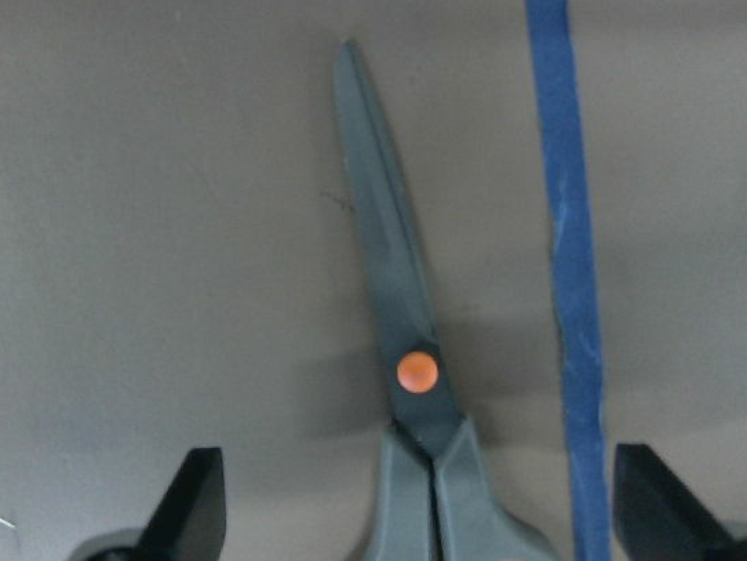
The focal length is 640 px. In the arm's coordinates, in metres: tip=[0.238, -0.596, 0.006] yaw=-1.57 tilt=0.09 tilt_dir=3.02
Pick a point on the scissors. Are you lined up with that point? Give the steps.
Scissors: at (438, 513)
Going straight down, the gripper lands at: (413, 454)
Offset right in the picture ≈ 0.007 m
Offset up in the picture ≈ -0.018 m
Picture right, in the arm's axes = (cos(yaw), sin(yaw)) = (cos(-1.57), sin(-1.57)) = (0.001, -1.000)
Picture up, in the arm's axes = (-sin(yaw), cos(yaw)) = (1.000, 0.001)
Move = offset right × picture right + offset up × picture up = 0.007 × (0.001, -1.000) + (-0.018) × (1.000, 0.001) = (-0.018, -0.007) m
Goal = tip + move = (0.238, -0.596) + (-0.018, -0.007) = (0.220, -0.603) m
Length of the move = √((-0.018)² + (-0.007)²) = 0.019 m
Lined up (within 0.02 m)? 0.019 < 0.02, so yes
